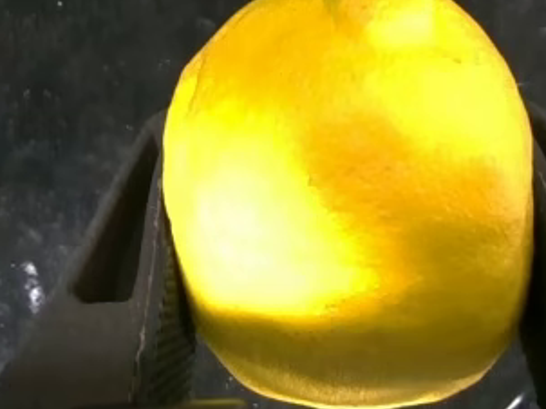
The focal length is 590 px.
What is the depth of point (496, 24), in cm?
15.8
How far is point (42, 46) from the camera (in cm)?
11.6
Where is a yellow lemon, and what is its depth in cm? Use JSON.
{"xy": [348, 138], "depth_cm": 7.4}
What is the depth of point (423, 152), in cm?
7.5
